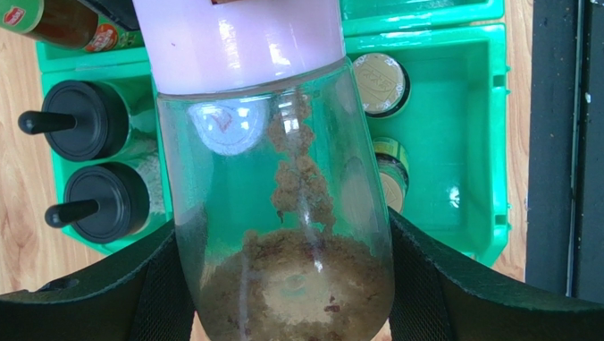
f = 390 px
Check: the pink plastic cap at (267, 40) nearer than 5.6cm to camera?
no
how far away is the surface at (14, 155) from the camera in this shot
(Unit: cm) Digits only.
44.4
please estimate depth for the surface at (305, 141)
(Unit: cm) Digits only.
8.2
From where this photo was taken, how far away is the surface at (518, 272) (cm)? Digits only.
33.0
